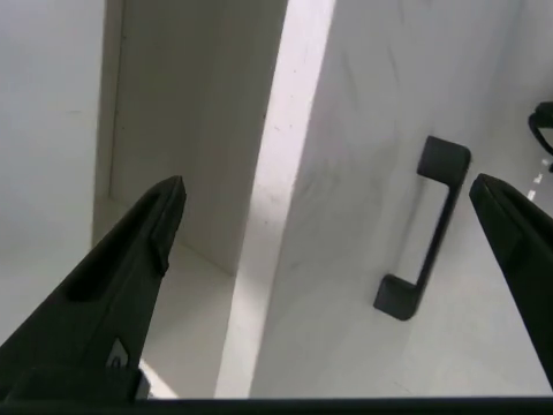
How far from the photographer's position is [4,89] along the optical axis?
0.550ft

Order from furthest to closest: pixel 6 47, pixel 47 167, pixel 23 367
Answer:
pixel 47 167 > pixel 6 47 > pixel 23 367

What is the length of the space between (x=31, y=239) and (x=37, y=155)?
1.62 inches

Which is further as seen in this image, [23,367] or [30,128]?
[30,128]

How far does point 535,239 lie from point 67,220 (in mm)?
202

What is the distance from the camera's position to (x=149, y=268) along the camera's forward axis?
0.336ft

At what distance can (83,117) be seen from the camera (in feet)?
0.623

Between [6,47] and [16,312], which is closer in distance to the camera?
[6,47]

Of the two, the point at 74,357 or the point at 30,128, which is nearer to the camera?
the point at 74,357

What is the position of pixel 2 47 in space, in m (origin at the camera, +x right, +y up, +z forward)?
(-0.110, 0.065, 0.163)

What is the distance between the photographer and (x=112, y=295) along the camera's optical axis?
0.083m

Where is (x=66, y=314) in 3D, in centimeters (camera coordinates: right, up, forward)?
(-4.1, -2.1, 7.8)

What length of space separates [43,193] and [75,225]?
2.2 centimetres

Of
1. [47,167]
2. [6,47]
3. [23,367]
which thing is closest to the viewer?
[23,367]

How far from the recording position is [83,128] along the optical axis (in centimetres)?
19.1

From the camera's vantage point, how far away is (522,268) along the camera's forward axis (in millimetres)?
98

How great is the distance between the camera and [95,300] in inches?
3.41

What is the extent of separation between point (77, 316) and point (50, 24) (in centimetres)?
14.8

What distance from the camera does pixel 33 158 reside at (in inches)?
7.21

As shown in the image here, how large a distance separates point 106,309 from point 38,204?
5.41 inches

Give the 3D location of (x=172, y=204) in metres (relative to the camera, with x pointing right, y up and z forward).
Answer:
(-0.031, 0.001, 0.117)

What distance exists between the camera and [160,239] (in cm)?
10.8
